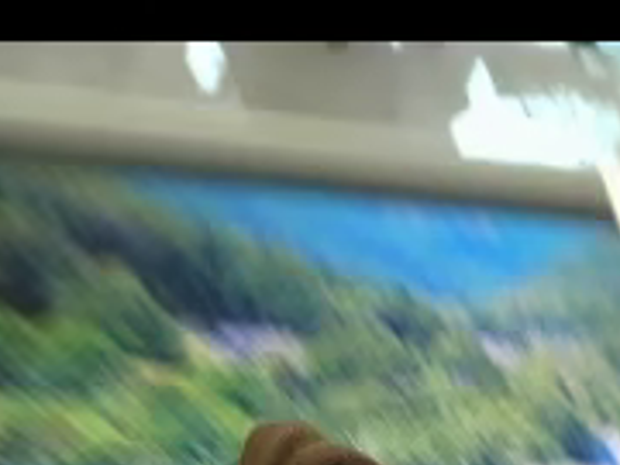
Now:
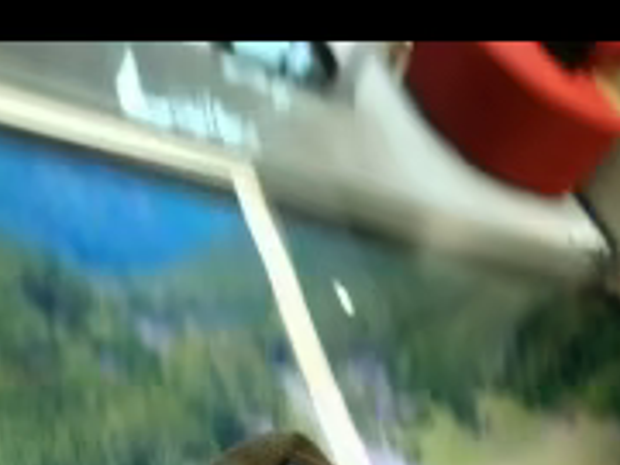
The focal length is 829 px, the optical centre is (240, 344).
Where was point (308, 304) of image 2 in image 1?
out of view
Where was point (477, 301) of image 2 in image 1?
out of view
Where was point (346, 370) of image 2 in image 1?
out of view
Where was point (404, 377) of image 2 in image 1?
out of view
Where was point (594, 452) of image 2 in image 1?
out of view
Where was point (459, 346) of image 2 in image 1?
out of view
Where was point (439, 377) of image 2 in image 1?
out of view
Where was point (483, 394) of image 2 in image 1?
out of view
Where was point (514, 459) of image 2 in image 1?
out of view
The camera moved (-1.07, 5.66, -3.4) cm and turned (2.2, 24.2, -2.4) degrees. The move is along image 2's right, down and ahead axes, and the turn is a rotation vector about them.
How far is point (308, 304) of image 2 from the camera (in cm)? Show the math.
In image 1: out of view, so can't triangulate
Estimated depth ≈ 83.5 cm
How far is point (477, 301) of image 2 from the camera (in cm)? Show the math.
In image 1: out of view, so can't triangulate
Estimated depth ≈ 99.8 cm
